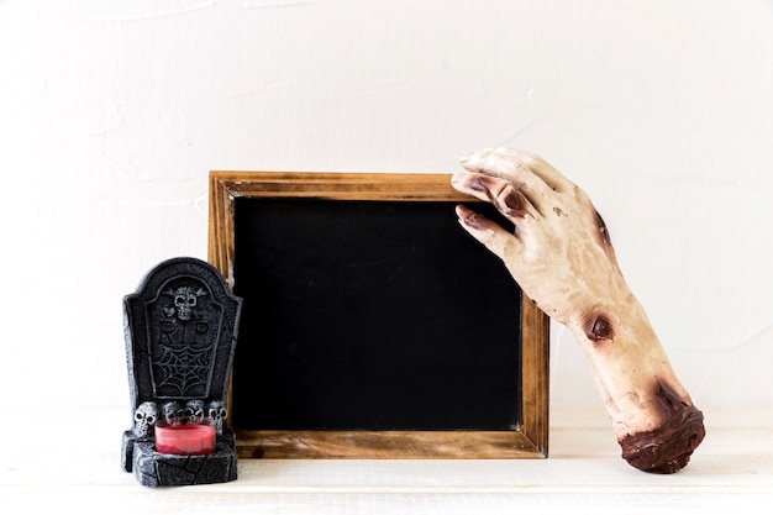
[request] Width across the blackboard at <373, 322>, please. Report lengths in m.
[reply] 0.234 m
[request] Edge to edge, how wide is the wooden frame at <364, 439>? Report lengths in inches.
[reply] 10.0 in
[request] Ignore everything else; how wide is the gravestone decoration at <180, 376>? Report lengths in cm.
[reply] 7.2 cm
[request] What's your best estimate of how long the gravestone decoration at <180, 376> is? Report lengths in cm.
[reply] 16.3 cm
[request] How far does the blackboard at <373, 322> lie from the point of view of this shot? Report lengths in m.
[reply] 1.115 m
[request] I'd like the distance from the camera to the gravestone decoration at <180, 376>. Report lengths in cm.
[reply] 108.0 cm
